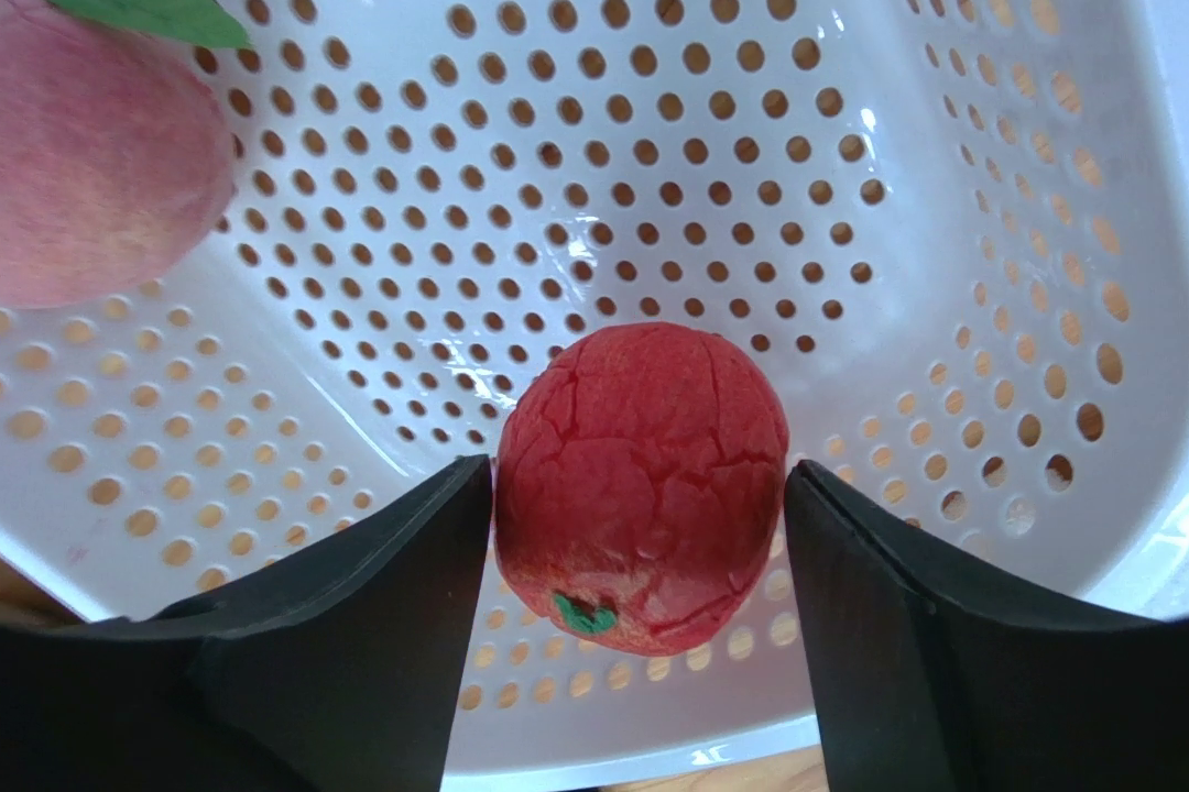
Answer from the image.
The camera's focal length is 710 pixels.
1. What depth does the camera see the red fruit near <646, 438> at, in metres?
It's roughly 0.12 m from the lens.
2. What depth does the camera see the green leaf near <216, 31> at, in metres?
It's roughly 0.16 m from the lens.
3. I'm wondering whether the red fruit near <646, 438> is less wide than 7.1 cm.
yes
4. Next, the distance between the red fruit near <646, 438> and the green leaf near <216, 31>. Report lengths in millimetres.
Close to 142 mm.
